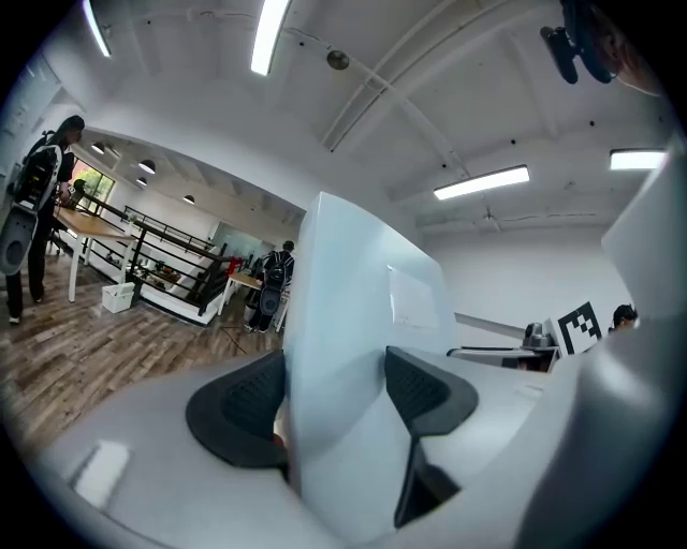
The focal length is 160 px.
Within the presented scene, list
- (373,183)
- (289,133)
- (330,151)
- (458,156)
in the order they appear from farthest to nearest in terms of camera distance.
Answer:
1. (373,183)
2. (330,151)
3. (289,133)
4. (458,156)

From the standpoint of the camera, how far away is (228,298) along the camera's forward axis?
330.6cm

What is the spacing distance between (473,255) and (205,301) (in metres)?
4.774

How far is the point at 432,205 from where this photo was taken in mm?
2936

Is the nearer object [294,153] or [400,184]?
[294,153]

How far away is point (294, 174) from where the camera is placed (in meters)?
2.319

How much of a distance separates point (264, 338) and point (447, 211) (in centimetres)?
422.5

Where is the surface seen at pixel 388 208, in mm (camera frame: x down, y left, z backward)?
(-1349, -985, -3195)

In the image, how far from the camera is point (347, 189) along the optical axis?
9.014ft

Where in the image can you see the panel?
[354,301]

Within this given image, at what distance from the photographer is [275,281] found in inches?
99.04

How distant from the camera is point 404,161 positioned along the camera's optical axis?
2.317m

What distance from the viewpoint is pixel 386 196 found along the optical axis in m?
3.152

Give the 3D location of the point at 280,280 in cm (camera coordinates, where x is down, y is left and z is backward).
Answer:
(12.4, 98.0, -254.7)

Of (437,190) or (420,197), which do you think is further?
(420,197)

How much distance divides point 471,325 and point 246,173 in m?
4.592

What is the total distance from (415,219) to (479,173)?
183.4cm

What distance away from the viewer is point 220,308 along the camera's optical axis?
2.469 m
